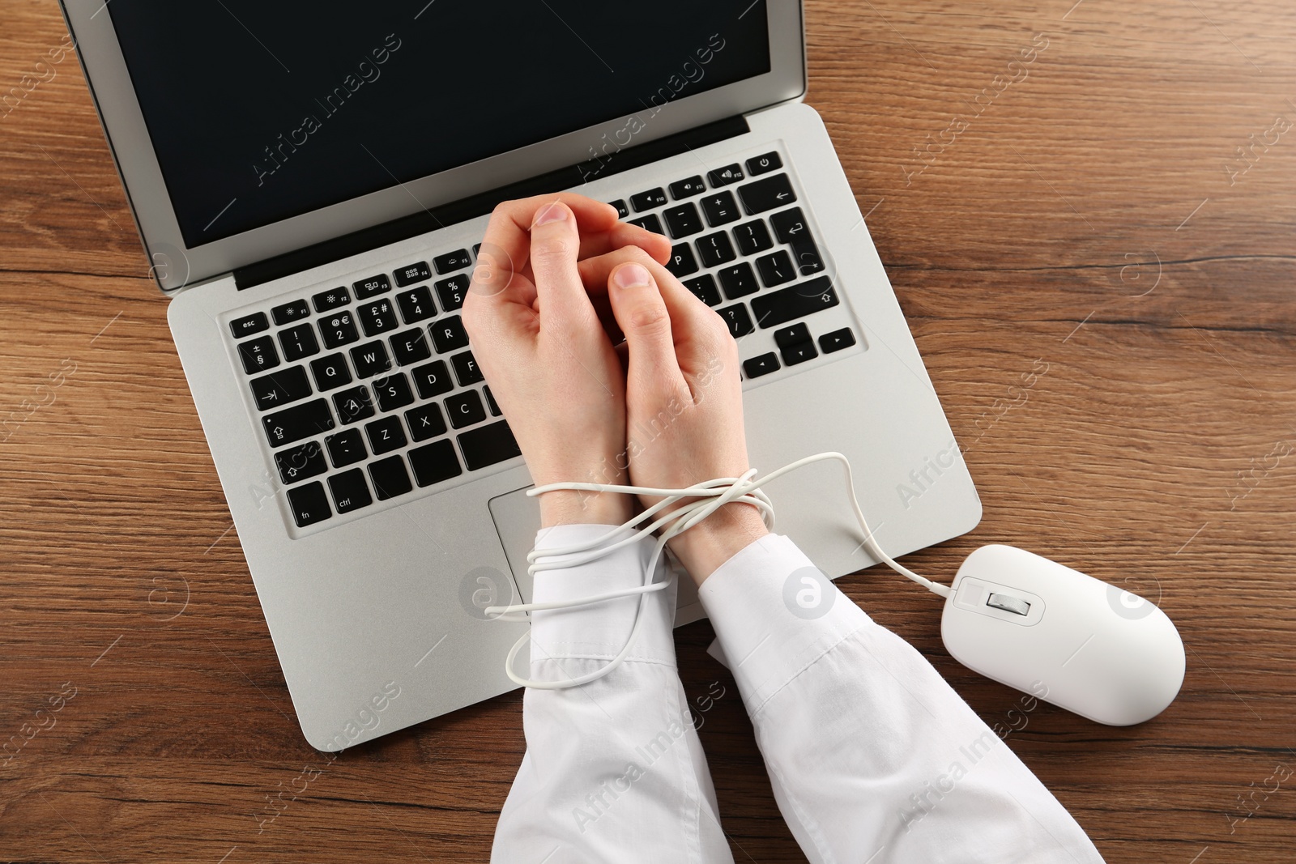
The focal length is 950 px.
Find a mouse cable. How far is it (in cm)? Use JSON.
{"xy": [671, 530], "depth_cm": 42.7}
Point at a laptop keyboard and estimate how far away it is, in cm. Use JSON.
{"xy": [425, 380], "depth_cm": 44.5}
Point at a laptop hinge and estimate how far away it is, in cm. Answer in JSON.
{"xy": [483, 201], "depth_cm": 46.5}
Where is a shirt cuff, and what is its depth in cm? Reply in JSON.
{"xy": [775, 615], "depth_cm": 40.8}
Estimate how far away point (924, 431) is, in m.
0.45
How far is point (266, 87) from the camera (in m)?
0.41
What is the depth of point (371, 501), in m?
0.43
